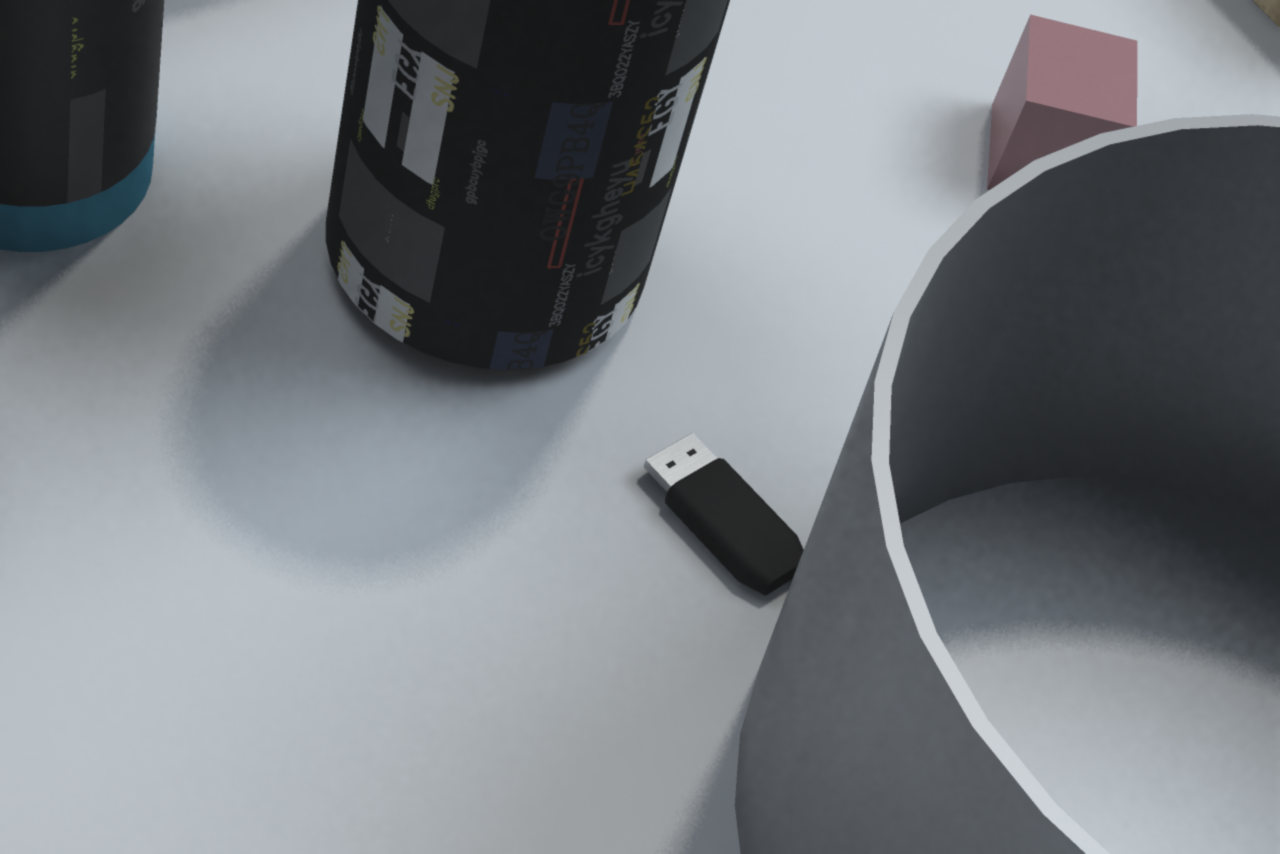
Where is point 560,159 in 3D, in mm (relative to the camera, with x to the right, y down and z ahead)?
(-16, -54, 505)

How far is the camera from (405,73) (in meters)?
0.501

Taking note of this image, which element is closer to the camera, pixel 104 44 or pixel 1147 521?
pixel 104 44

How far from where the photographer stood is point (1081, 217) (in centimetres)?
49.3

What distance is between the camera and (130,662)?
1.637ft

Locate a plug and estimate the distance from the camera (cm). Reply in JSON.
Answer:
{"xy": [726, 515], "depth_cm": 54.2}

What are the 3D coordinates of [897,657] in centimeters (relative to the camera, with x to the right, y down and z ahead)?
(4.2, 3.7, 40.7)

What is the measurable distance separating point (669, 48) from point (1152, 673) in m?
0.173

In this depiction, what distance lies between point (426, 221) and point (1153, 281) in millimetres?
152

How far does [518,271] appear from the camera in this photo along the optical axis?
0.531 metres

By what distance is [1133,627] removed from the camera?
549mm

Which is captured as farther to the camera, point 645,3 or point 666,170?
point 666,170

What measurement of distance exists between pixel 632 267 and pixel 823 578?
0.127 m

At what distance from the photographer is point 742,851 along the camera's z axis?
498mm

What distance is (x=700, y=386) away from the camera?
573 millimetres

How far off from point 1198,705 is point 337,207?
21.6 cm

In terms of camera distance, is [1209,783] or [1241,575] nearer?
[1209,783]

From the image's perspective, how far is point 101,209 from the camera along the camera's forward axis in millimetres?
558
